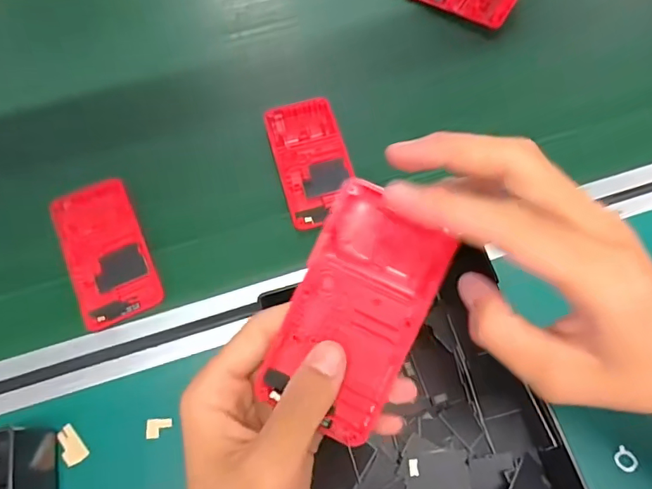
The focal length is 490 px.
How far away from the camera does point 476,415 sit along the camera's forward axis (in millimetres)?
332

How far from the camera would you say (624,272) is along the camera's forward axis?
18.5 cm

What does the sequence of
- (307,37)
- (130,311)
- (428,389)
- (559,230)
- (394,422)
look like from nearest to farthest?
(559,230) < (394,422) < (428,389) < (130,311) < (307,37)

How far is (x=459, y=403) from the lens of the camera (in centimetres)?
33.6

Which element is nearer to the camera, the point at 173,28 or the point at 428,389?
the point at 428,389

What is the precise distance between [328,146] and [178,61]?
75.6cm

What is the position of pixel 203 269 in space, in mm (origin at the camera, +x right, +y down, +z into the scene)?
(-296, 61, 1174)

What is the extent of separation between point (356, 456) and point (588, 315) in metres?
0.190

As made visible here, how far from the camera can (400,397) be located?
0.237 m

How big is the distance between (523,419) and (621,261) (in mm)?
180

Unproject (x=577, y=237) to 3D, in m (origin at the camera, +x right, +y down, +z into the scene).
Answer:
(0.098, -0.003, 0.190)

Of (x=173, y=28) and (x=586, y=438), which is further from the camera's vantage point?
(x=173, y=28)

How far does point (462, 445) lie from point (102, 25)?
3.163 ft

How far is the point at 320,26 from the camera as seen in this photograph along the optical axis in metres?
1.211

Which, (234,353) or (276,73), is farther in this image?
(276,73)

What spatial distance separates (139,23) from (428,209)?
97.4 centimetres

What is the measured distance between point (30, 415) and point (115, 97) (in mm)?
803

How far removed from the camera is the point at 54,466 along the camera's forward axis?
0.337 metres

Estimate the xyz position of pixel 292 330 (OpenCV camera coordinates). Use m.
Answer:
(-0.017, 0.043, 0.242)

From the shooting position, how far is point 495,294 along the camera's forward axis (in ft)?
0.738

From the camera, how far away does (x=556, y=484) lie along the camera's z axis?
320 millimetres

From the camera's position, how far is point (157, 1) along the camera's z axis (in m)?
0.970

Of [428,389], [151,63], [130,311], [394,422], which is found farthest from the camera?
[151,63]
